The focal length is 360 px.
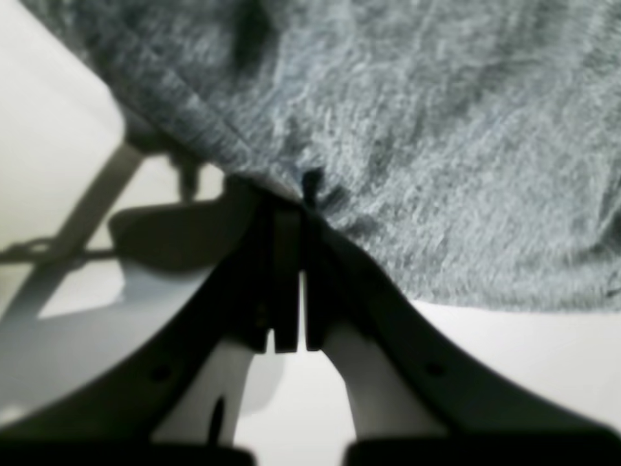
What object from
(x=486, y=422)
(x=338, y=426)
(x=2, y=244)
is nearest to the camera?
(x=486, y=422)

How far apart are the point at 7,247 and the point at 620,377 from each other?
0.439 metres

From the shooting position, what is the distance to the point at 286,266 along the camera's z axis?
3.73 inches

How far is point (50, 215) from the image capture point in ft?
0.317

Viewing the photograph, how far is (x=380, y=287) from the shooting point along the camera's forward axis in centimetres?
7.7

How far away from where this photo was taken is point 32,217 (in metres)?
0.095

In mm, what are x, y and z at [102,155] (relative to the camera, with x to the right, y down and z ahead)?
(-57, -21, 95)

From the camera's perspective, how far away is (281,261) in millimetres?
95

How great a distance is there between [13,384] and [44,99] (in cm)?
10.0

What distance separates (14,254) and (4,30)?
0.194 feet

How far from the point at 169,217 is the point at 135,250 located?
0.015 metres

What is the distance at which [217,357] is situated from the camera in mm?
64

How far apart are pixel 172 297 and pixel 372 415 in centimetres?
8.3

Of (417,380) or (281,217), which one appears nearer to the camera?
(417,380)

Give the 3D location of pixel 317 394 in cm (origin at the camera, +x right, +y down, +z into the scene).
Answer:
(0.3, 7.5, 16.5)

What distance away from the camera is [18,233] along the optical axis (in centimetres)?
9.6

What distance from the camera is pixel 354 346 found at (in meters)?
0.075

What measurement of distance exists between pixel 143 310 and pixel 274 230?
0.063 meters

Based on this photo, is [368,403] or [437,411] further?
[368,403]

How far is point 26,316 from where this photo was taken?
0.108 meters

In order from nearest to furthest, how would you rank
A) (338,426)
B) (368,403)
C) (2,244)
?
(368,403) → (2,244) → (338,426)

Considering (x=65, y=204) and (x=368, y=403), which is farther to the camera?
(x=65, y=204)

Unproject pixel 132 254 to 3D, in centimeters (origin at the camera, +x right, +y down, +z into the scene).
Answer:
(-5.7, 0.7, 11.1)
